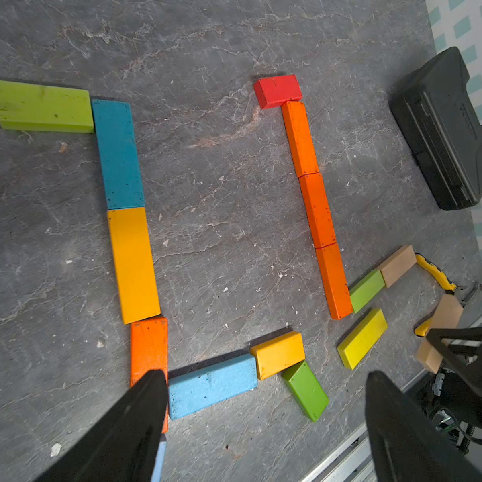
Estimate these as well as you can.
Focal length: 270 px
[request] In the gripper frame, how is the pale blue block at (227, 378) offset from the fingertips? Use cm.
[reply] 3.5 centimetres to the left; 14.6 centimetres down; 11.0 centimetres forward
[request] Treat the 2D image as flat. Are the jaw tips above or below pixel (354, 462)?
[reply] Above
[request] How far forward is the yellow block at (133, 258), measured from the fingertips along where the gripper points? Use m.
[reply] 0.134 metres
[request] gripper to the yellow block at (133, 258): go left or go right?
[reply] Left
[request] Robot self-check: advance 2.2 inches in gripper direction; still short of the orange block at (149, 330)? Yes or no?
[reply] Yes
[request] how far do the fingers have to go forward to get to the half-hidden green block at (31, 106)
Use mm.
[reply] 162 millimetres
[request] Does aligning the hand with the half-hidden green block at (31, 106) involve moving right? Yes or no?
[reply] No
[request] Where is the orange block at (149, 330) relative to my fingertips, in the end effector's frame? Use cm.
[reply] 9.7 centimetres to the left; 8.4 centimetres down; 10.8 centimetres forward
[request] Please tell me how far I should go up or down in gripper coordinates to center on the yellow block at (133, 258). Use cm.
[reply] 3.3 centimetres down
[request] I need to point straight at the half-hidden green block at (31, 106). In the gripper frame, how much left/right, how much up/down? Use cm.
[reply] 17.7 centimetres to the left; 7.7 centimetres up
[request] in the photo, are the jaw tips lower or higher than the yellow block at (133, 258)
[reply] Lower
